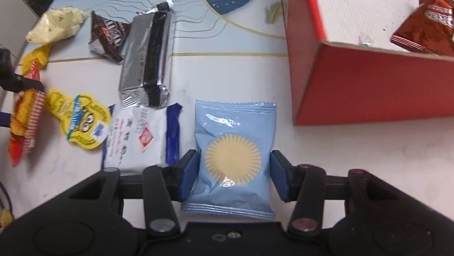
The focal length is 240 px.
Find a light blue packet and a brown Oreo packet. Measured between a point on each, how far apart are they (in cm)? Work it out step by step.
Light blue packet: at (235, 138), depth ≈ 13.7 cm
Brown Oreo packet: at (431, 24), depth ≈ 17.6 cm
Gap in the image plane ≈ 22.2 cm
Depth gap = 17.6 - 13.7 = 3.9 cm
Straight-line distance = sqrt(gap in the image plane^2 + depth gap^2) = sqrt(22.2^2 + 3.9^2) = 22.5 cm
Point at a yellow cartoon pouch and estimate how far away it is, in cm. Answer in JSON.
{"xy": [78, 118], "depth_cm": 21.2}
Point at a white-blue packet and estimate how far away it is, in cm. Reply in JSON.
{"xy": [139, 134], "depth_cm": 18.7}
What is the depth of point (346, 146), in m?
0.183
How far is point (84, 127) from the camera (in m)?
0.207
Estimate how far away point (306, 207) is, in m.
0.065
